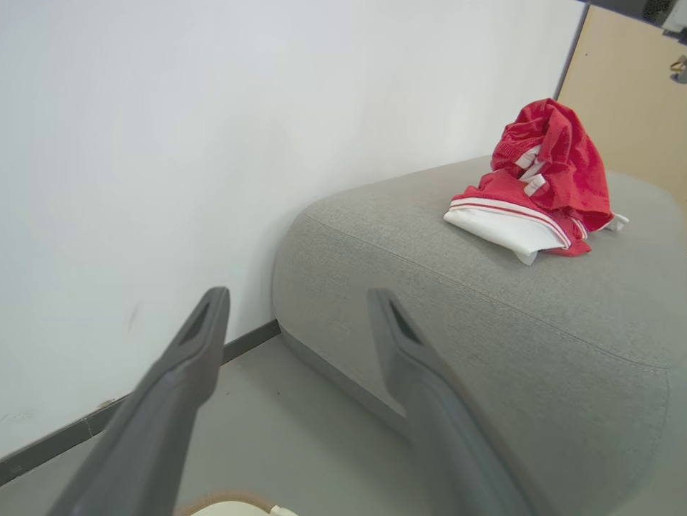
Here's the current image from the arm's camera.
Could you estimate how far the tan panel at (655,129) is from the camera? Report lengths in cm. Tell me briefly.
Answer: The camera is separated from the tan panel at (655,129) by 160.9 cm.
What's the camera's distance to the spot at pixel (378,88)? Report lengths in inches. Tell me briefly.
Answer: Looking through the camera, the spot at pixel (378,88) is about 27.2 in away.
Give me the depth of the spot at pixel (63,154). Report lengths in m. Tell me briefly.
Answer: The estimated depth of the spot at pixel (63,154) from the camera is 0.344 m.
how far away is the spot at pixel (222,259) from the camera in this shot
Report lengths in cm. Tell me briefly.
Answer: The z-distance from the camera to the spot at pixel (222,259) is 57.3 cm.
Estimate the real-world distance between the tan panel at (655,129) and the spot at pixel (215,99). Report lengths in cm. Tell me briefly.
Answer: distance from the tan panel at (655,129) to the spot at pixel (215,99) is roughly 195.8 cm
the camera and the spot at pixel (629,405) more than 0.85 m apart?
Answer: Nope.
